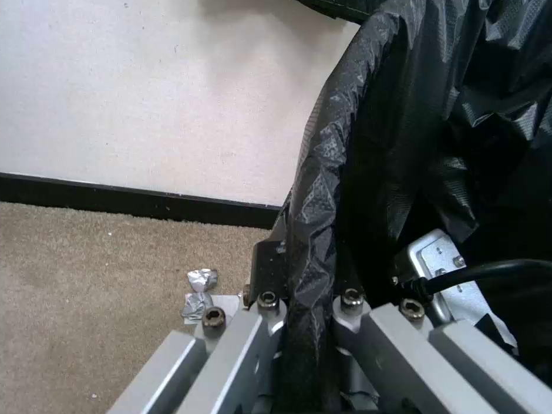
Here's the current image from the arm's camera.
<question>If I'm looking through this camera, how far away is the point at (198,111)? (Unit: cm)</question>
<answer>about 56.2 cm</answer>
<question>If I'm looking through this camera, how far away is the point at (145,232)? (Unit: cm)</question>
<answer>about 62.6 cm</answer>
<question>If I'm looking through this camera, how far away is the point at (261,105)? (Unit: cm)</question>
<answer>about 57.6 cm</answer>
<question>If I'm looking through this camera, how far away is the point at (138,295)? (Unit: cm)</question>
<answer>about 53.4 cm</answer>
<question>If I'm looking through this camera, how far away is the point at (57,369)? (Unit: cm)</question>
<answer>about 42.5 cm</answer>
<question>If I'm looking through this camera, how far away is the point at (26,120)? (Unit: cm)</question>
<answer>about 51.2 cm</answer>
